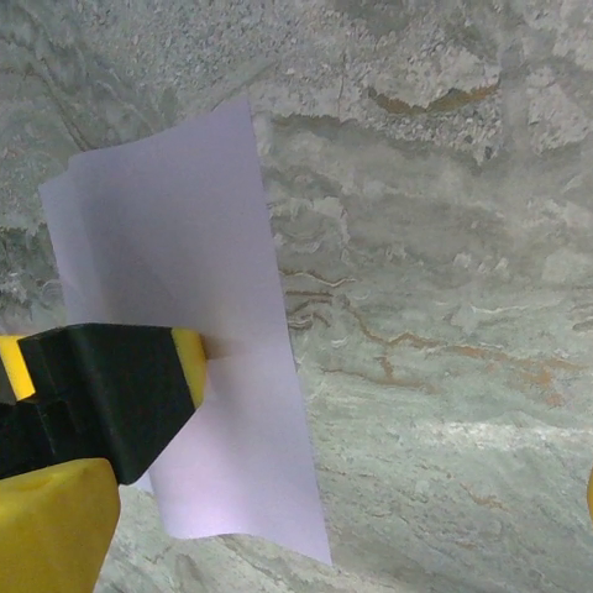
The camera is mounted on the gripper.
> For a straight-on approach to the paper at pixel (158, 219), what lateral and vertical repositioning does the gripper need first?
8.9 centimeters to the left, 0.9 centimeters up
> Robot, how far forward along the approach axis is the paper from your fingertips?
approximately 15.0 centimeters
